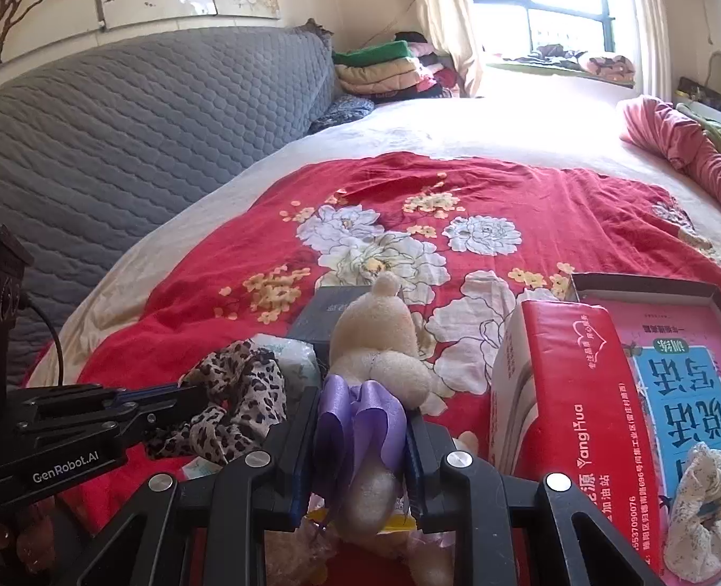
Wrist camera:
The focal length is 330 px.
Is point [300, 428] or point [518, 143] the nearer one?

point [300, 428]

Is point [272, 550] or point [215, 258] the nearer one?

point [272, 550]

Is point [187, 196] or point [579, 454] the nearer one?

point [579, 454]

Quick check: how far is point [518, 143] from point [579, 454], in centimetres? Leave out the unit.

83.5

